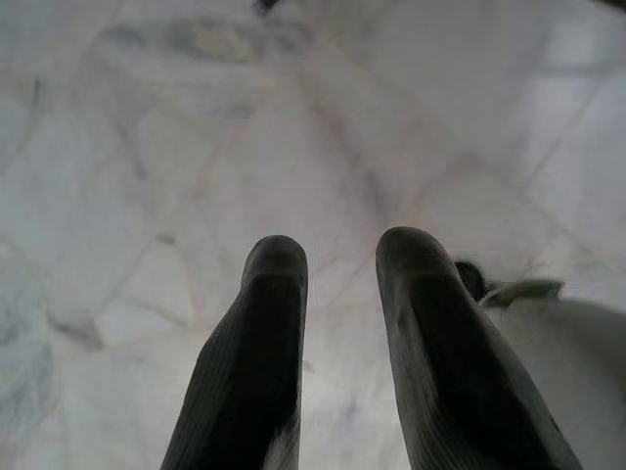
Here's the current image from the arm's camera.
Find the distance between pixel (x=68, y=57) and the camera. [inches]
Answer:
32.2
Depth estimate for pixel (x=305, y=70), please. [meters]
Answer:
0.653
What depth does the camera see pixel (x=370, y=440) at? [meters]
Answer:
0.643
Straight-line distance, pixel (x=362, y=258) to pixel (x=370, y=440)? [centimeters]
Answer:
30.1
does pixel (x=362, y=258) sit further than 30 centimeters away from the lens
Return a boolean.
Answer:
True
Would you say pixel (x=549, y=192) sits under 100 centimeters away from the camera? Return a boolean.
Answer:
True
